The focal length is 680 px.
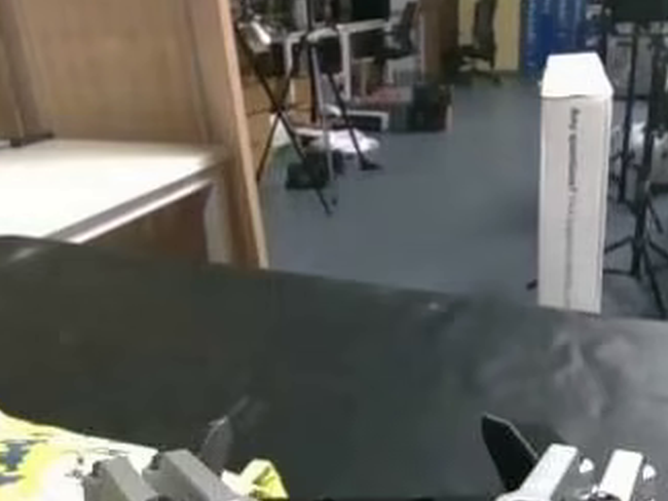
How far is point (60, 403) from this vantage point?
0.533 meters

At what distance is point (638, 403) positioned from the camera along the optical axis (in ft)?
1.570

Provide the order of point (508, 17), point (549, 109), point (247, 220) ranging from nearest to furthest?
point (549, 109) < point (247, 220) < point (508, 17)

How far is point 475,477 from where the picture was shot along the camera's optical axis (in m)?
0.420

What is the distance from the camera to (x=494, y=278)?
2695mm

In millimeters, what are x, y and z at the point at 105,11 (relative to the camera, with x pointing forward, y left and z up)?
(1704, 572, 598)

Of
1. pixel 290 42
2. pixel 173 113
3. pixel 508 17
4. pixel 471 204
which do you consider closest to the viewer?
pixel 173 113

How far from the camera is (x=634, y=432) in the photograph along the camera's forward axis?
1.475 ft

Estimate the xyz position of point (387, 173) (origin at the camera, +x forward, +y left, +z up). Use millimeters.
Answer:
(4264, -332, 478)

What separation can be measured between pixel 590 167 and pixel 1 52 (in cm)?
196.3

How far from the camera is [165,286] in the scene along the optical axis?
2.427ft

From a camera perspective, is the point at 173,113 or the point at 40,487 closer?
the point at 40,487

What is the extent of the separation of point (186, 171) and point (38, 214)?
326 millimetres

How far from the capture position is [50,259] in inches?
33.24

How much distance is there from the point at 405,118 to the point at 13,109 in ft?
11.620

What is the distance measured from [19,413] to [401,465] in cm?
30.6

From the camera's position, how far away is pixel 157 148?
1.511 meters

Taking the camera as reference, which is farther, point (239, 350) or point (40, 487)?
point (239, 350)

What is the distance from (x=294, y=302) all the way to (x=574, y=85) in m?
0.823

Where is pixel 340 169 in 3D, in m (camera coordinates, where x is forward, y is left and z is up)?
(4.461, -0.038, 0.527)

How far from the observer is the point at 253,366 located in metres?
0.566

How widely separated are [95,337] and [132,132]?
1274mm

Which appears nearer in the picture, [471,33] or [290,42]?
[290,42]
